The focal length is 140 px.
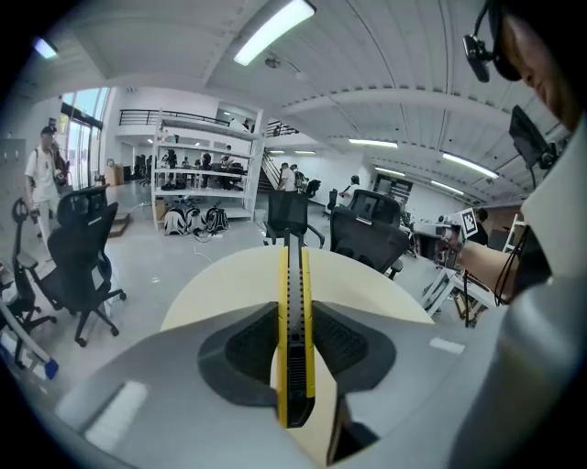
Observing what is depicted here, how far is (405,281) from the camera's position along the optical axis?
2.218 m

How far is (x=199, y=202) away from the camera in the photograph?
2772mm

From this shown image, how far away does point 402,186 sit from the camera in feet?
14.331

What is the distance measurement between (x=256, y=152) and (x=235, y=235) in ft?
6.511

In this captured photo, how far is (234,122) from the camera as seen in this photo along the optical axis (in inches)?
243.99

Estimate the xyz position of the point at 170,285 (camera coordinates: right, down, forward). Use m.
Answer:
(-1.275, 0.538, 1.111)

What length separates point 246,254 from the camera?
0.638m

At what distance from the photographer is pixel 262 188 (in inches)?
241.02

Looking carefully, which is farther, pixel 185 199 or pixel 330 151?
pixel 330 151

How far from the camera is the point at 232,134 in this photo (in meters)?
2.341

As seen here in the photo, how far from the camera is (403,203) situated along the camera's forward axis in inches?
176.96

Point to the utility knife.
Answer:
(294,339)

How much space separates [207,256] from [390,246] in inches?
78.54

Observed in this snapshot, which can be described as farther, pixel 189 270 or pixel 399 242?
pixel 189 270

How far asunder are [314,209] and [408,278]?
4181 millimetres

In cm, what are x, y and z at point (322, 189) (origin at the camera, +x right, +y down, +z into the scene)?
(117.5, -178.2, 529.5)

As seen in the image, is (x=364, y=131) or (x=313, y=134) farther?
(x=313, y=134)

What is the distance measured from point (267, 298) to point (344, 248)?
721mm
